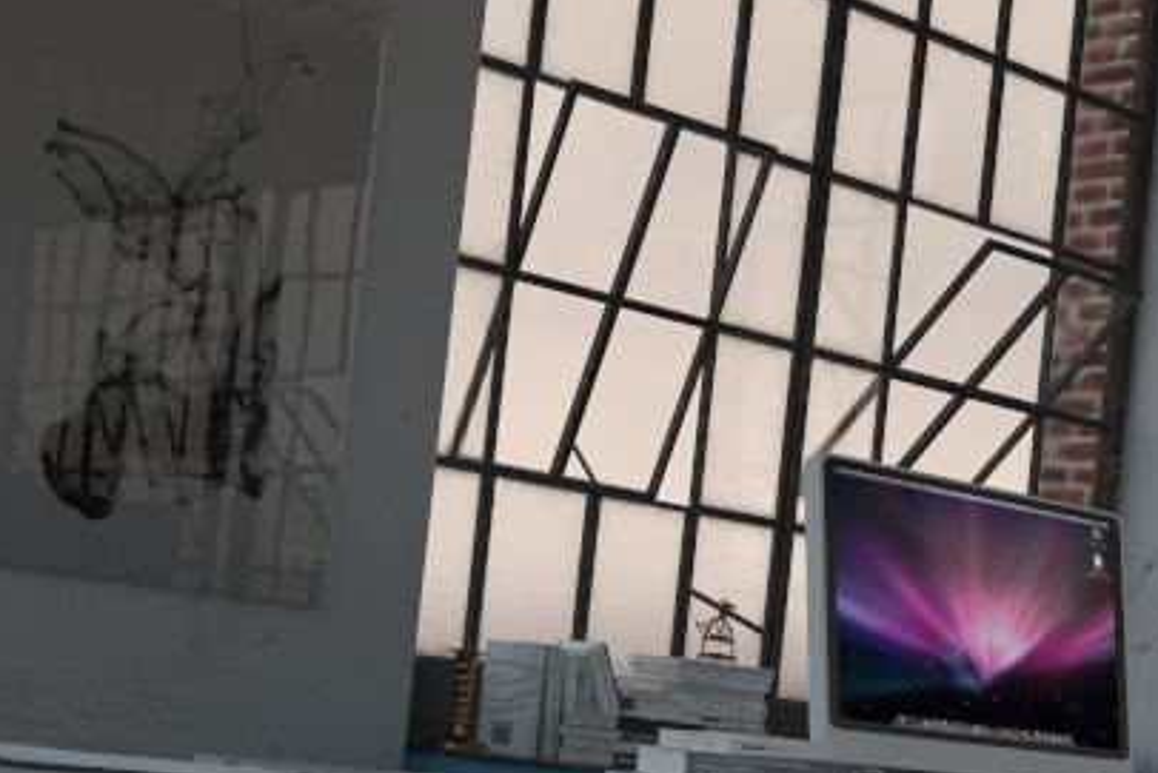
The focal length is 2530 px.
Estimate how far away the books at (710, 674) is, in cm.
576.8
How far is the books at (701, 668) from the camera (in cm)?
575.7
